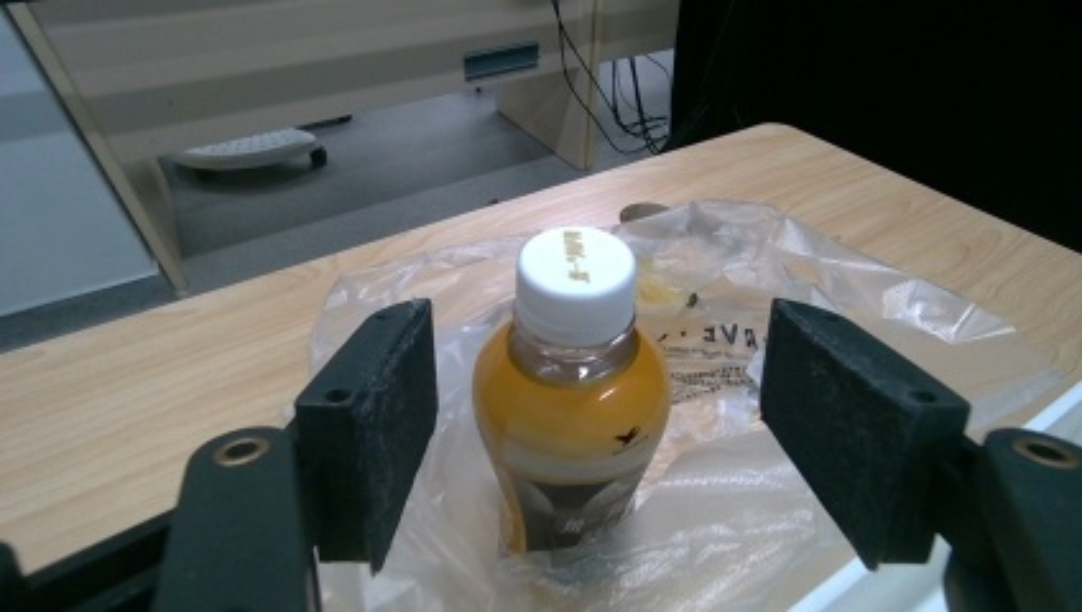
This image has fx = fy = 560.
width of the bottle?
0.054 m
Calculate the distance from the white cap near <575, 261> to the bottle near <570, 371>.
0.028 m
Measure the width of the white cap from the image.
0.028 m
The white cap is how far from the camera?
0.135 m
